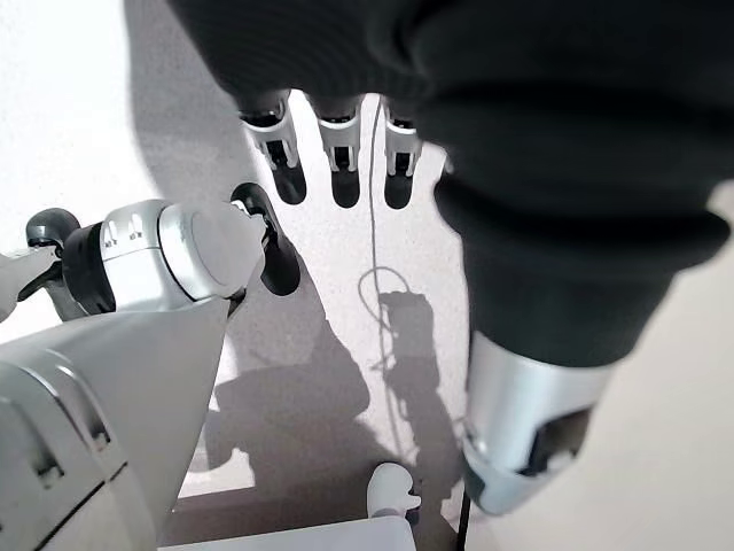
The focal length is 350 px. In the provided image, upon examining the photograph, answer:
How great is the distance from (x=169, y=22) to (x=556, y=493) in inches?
35.37

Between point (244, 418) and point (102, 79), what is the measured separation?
594mm

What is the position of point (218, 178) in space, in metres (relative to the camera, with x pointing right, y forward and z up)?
(-0.229, 0.581, 0.206)

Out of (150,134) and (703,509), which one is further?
(150,134)

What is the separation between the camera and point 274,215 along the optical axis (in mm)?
603

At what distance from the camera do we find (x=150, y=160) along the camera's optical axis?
563mm

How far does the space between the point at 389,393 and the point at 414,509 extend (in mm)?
230

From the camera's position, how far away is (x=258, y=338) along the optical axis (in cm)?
65.1

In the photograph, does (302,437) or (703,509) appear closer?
(703,509)

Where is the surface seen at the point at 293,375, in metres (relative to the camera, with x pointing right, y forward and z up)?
(-0.126, 0.672, -0.137)

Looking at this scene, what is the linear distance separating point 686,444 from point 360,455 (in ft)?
1.692

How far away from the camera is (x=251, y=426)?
68.0 centimetres

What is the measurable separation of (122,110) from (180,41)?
0.136m

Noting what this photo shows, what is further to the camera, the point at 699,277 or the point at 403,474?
the point at 403,474

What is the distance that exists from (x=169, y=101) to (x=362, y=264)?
39.4cm

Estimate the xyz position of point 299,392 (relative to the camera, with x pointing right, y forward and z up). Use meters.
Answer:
(-0.114, 0.679, -0.169)

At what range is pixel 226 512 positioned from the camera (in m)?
0.706

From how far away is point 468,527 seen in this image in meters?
0.804

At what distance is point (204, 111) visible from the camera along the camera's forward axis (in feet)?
1.830

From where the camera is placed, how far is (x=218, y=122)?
56.3cm

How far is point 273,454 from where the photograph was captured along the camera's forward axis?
69.6cm
